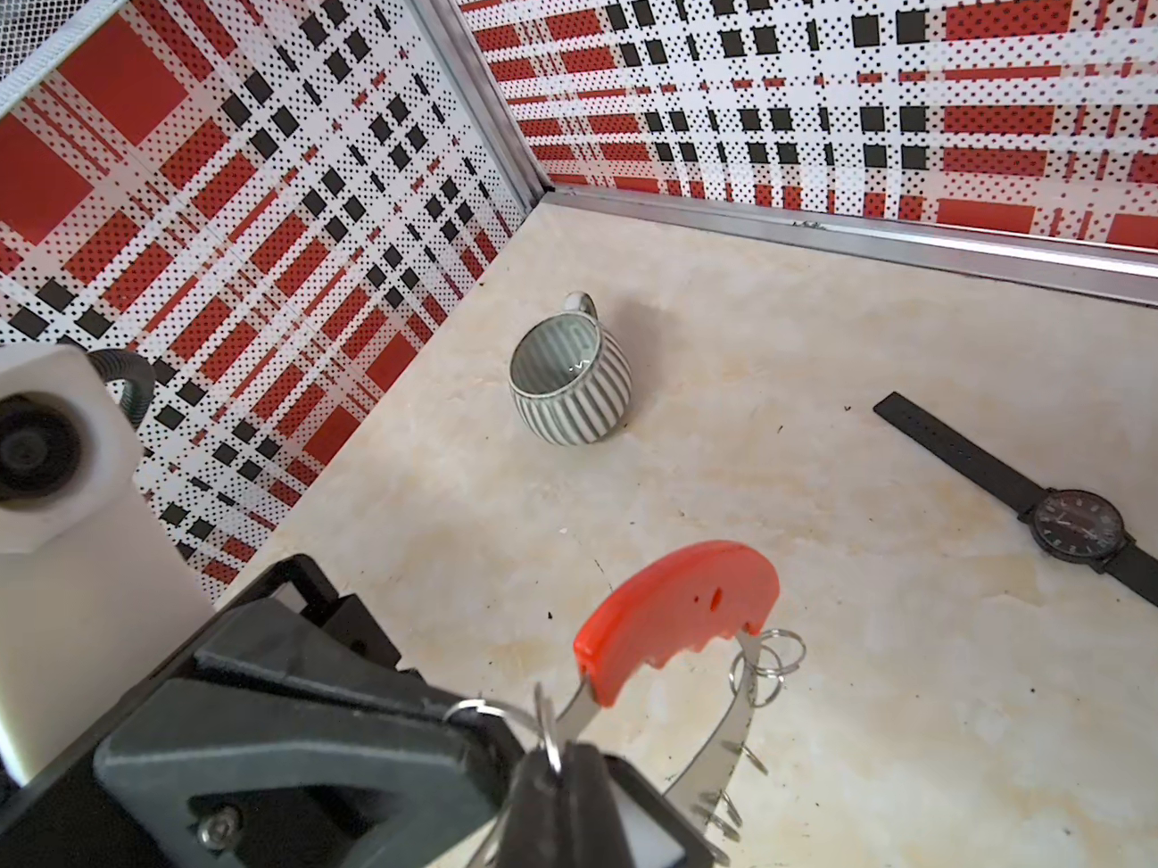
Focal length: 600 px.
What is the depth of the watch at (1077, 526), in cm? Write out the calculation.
Real size ≈ 4.1 cm
Endpoints: (1060, 558), (1096, 494)
Size in the image = √((1096 − 1060)² + (558 − 494)²) = 73 px
Depth = focal length × real size / size in the image = 600 × 4.1 / 73 = 33.7 cm
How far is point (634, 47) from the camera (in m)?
0.559
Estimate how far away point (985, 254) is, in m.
0.461
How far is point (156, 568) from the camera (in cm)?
14.6
